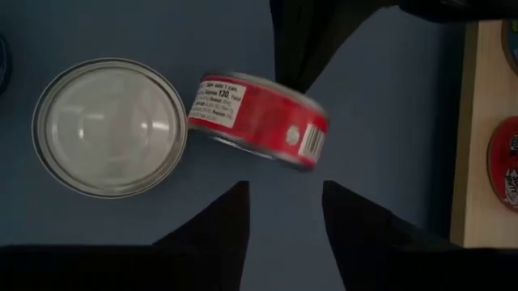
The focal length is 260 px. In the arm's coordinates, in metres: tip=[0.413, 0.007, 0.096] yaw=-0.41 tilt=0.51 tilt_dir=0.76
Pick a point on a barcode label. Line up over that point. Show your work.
Barcode label: at (312, 144)
Spot straight below the gripper: (247, 183)
Gap right in the picture ≈ 0.015 m
Gap up in the picture ≈ 0.022 m
Picture right, in the arm's axes = (cos(yaw), sin(yaw)) = (cos(-0.41), sin(-0.41)) = (0.917, -0.399)
Picture up, in the arm's axes = (-sin(yaw), cos(yaw)) = (0.399, 0.917)
Move = gap right × picture right + gap up × picture up = 0.015 × (0.917, -0.399) + 0.022 × (0.399, 0.917) = (0.023, 0.014) m
New position = tip + move = (0.413, 0.007) + (0.023, 0.014) = (0.436, 0.021) m
Length of the move = √(0.023² + 0.014²) = 0.027 m
Lined up before moving (within 0.02 m)? 0.027 ≥ 0.02, so no
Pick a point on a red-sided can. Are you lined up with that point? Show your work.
Red-sided can: at (261, 117)
Spot straight below the gripper: (247, 183)
Gap right in the picture ≈ -0.009 m (measured in the arm's xy plane; from this camera angle, the point appears right of the landing spot)
Gap up in the picture ≈ 0.032 m
Picture right, in the arm's axes = (cos(yaw), sin(yaw)) = (cos(-0.41), sin(-0.41)) = (0.917, -0.399)
Picture up, in the arm's axes = (-sin(yaw), cos(yaw)) = (0.399, 0.917)
Move = gap right × picture right + gap up × picture up = -0.009 × (0.917, -0.399) + 0.032 × (0.399, 0.917) = (0.005, 0.033) m
New position = tip + move = (0.413, 0.007) + (0.005, 0.033) = (0.418, 0.040) m
Length of the move = √(0.005² + 0.033²) = 0.033 m
Lined up (within 0.02 m)? 0.033 ≥ 0.02, so no
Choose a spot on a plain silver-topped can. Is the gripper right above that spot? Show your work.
Plain silver-topped can: at (110, 120)
Spot straight below the gripper: (247, 183)
Gap right in the picture ≈ -0.089 m
Gap up in the picture ≈ 0.040 m
Picture right, in the arm's axes = (cos(yaw), sin(yaw)) = (cos(-0.41), sin(-0.41)) = (0.917, -0.399)
Picture up, in the arm's axes = (-sin(yaw), cos(yaw)) = (0.399, 0.917)
Move = gap right × picture right + gap up × picture up = -0.089 × (0.917, -0.399) + 0.040 × (0.399, 0.917) = (-0.066, 0.072) m
New position = tip + move = (0.413, 0.007) + (-0.066, 0.072) = (0.347, 0.079) m
Length of the move = √((-0.066)² + 0.072²) = 0.098 m
Lined up (within 0.02 m)? 0.098 ≥ 0.02, so no
